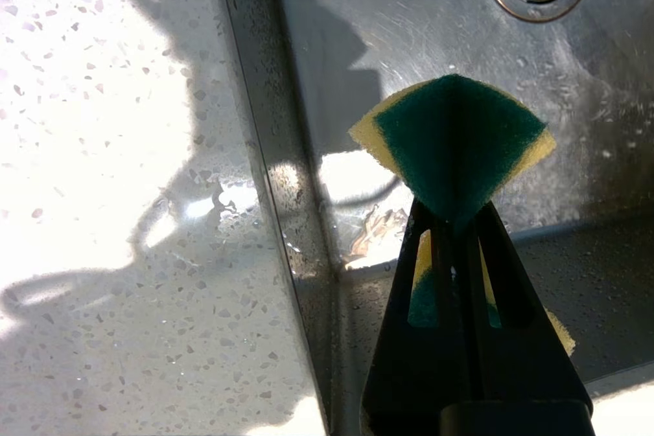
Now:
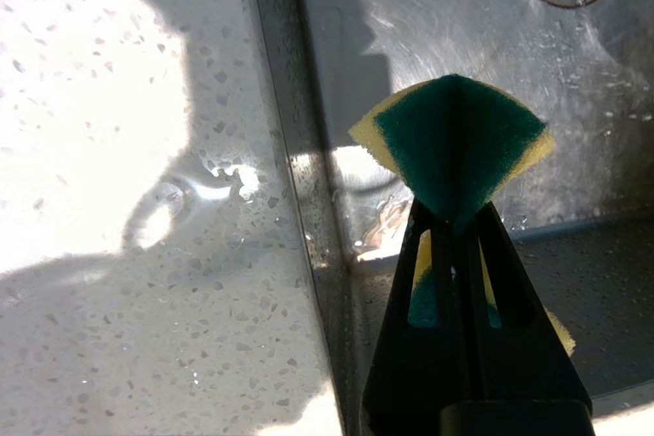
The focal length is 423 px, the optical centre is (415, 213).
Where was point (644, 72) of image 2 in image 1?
[615, 82]
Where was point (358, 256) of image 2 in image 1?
[346, 265]
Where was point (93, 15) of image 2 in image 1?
[85, 43]
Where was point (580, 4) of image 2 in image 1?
[549, 18]
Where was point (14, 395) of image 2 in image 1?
[13, 392]
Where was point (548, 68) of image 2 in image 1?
[522, 80]
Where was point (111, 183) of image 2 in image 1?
[102, 192]
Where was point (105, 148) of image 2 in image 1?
[96, 161]
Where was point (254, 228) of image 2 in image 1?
[233, 230]
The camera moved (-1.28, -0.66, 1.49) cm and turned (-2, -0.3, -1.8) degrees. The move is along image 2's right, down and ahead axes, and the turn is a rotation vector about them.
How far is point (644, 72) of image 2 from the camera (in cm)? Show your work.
In image 1: (615, 82)
Lens distortion: small
Without the rotation = (615, 82) rotated by (2, 0.3, 1.8) degrees = (624, 72)
Disparity in x = 624 - 644 = -20 px
Pixels from centre = 624 - 415 = 209 px
Depth = (focal length * move right - pixels from centre * move ahead) / disparity = (423 * (-1.28) - 209 * 1.49) / (-20) = (-541.44 - 311.41) / (-20) = -852.85 / (-20) = 42.6 cm
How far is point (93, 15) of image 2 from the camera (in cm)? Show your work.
In image 1: (85, 43)
Lens distortion: small
Without the rotation = (85, 43) rotated by (2, 0.3, 1.8) degrees = (89, 16)
Disparity in x = 89 - 93 = -4 px, too small to triangulate
Depth ~ 12.3 cm
